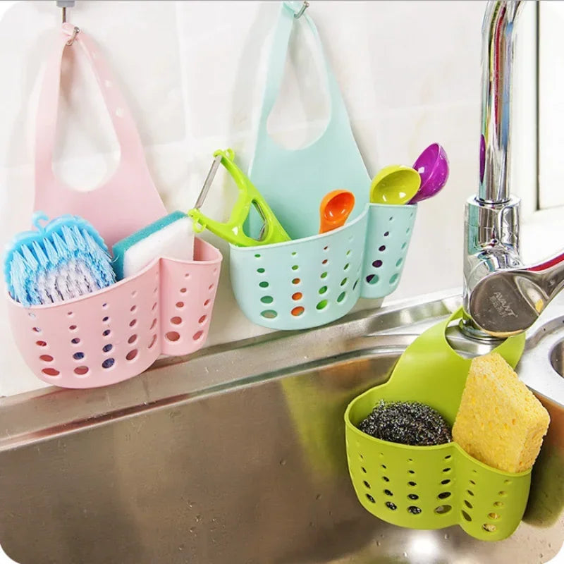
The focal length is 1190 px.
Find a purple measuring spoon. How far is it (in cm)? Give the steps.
Location: (431, 172)
Endpoints: (421, 201), (438, 143)
Apparent size = √((438 - 421)² + (201 - 143)²) = 60 px
Physical size ≈ 4.8 cm
Distance = focal length · physical size / apparent size = 1190 · 4.8 / 60 = 95.2 cm
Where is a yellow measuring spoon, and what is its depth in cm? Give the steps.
Location: (395, 185)
Endpoints: (370, 194), (420, 176)
Apparent size = √((420 - 370)² + (194 - 176)²) = 53 px
Physical size ≈ 4.3 cm
Distance = focal length · physical size / apparent size = 1190 · 4.3 / 53 = 96.5 cm
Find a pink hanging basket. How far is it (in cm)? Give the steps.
Location: (122, 322)
Endpoints: (25, 358), (217, 282)
Apparent size = √((217 - 25)² + (358 - 282)²) = 206 px
Physical size ≈ 15.4 cm
Distance = focal length · physical size / apparent size = 1190 · 15.4 / 206 = 89.0 cm
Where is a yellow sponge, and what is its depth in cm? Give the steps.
Location: (499, 417)
Endpoints: (481, 357), (516, 471)
Apparent size = √((516 - 481)² + (471 - 357)²) = 119 px
Physical size ≈ 8.7 cm
Distance = focal length · physical size / apparent size = 1190 · 8.7 / 119 = 87.0 cm
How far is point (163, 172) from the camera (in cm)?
93.5
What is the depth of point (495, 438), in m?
0.866
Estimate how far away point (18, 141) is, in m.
0.883
